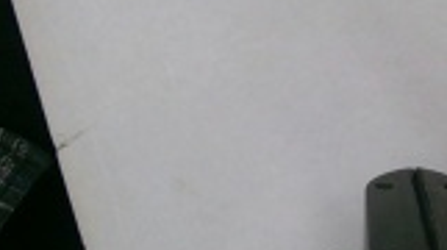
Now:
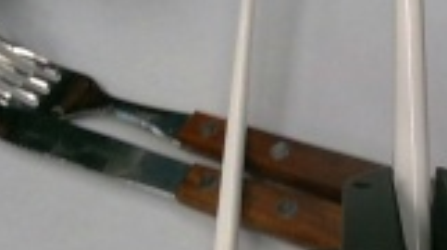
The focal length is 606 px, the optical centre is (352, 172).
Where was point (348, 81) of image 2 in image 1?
out of view
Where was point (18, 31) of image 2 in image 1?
out of view
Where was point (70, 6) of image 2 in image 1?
out of view
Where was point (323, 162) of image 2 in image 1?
out of view
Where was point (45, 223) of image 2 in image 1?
out of view
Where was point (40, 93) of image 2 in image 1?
out of view
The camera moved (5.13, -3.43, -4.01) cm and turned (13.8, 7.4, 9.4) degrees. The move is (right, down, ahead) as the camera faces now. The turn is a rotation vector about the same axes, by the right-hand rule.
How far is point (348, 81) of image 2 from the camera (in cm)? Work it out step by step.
Match in image 1: out of view, so can't triangulate
Depth by eye ≈ 21.0 cm
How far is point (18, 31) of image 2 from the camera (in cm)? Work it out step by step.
Match in image 1: out of view, so can't triangulate
Depth by eye ≈ 24.9 cm
